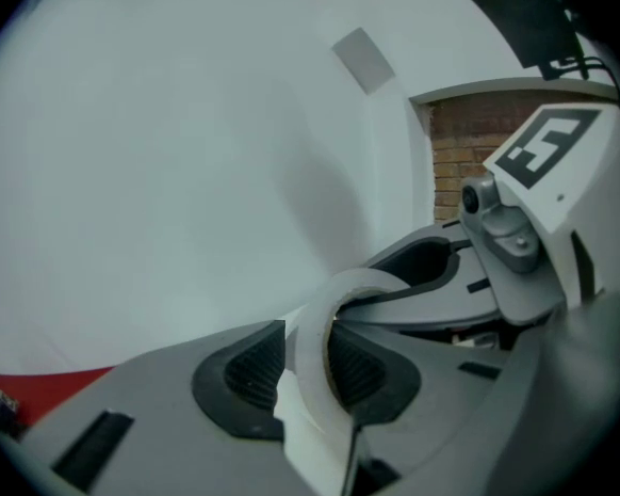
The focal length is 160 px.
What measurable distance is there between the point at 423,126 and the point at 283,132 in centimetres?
63.7

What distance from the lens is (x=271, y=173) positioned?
1.252ft

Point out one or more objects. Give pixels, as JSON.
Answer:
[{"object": "white strip", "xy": [316, 446]}]

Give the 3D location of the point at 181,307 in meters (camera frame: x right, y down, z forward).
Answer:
(-0.319, 0.155, 0.325)

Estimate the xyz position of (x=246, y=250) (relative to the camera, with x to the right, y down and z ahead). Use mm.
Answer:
(-162, 6, 393)

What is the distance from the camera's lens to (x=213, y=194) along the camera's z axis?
1.045ft

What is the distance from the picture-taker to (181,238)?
29.9 cm

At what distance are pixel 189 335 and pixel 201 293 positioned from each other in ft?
0.448

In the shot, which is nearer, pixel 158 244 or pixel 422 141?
pixel 158 244

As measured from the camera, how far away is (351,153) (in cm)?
51.9

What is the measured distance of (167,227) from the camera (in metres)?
0.277

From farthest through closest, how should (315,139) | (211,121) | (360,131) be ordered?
(360,131) > (315,139) > (211,121)

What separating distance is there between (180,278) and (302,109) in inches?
22.29

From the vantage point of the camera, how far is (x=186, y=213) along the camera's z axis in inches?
11.62

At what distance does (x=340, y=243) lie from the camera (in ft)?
1.907

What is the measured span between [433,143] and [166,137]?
99.4 centimetres

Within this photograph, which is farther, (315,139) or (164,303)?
(315,139)

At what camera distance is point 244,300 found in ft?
1.369
